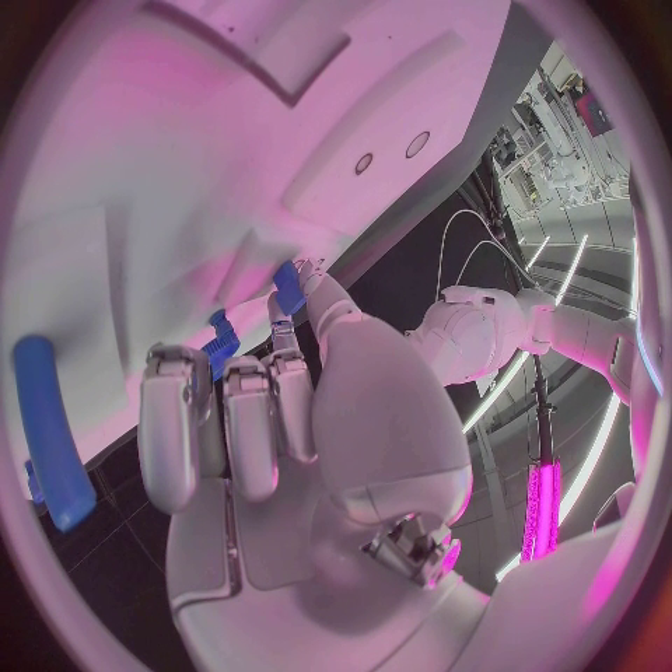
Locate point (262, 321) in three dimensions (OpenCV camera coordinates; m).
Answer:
(-0.085, -0.015, 0.231)

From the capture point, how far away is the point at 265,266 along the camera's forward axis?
0.116 metres

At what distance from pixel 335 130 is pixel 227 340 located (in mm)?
126

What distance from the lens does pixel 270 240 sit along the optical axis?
0.100 m

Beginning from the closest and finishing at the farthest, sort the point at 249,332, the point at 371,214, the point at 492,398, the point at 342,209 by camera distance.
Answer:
the point at 342,209
the point at 371,214
the point at 249,332
the point at 492,398

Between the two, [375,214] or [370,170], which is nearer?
[370,170]

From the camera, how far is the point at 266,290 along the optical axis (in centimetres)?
14.6

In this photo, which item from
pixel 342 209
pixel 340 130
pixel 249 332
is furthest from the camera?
pixel 249 332

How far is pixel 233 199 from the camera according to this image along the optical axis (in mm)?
61

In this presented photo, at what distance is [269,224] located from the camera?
0.292 feet

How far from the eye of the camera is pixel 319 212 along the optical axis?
0.105 meters

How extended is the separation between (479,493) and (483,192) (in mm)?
2928

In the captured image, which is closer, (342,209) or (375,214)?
(342,209)

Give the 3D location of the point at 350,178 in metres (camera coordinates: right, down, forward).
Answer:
(0.012, -0.073, 0.095)

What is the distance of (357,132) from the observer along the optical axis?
6.5 cm

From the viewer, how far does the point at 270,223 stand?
0.293 feet

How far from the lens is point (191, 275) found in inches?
2.90

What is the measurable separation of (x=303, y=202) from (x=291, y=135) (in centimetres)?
3.4

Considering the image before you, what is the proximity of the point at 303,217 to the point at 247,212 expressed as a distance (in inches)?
1.49

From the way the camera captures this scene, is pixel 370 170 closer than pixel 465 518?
Yes

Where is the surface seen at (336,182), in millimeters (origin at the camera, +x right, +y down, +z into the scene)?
(4, -67, 91)

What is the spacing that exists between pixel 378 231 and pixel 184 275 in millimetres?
271
